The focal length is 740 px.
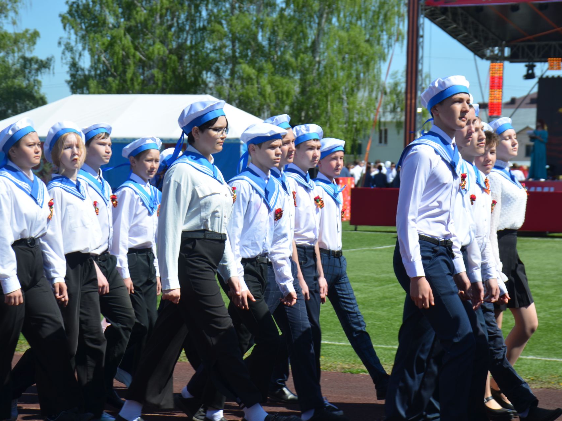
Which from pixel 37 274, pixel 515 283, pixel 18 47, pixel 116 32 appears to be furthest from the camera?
pixel 18 47

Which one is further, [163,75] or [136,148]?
[163,75]

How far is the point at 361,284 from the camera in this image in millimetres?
10049

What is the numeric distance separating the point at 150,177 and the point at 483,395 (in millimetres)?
2958

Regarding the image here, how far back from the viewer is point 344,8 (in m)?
39.1

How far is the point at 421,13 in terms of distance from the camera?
22960 millimetres

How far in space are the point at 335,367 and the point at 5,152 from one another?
10.2ft

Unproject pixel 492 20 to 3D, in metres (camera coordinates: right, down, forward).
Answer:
(7.04, -6.34, 24.46)

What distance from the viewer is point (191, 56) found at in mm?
39973

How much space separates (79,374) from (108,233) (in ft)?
3.06

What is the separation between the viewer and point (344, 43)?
38.6m

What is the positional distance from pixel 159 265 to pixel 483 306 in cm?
203

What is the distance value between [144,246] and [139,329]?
24.1 inches

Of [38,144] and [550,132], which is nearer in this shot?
[38,144]

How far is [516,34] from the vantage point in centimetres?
2599

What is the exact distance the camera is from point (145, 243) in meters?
5.41

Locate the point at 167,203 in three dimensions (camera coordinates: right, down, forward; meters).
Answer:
(-0.61, -0.04, 3.98)

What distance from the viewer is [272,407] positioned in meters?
5.06

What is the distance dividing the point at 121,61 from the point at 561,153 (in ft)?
76.4

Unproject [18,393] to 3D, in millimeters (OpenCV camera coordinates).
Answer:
(-1658, 1154, 4686)

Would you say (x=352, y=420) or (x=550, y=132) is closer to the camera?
(x=352, y=420)

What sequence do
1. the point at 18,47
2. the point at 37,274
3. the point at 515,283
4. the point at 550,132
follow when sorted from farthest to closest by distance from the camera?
1. the point at 18,47
2. the point at 550,132
3. the point at 515,283
4. the point at 37,274

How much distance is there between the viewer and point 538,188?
767 inches
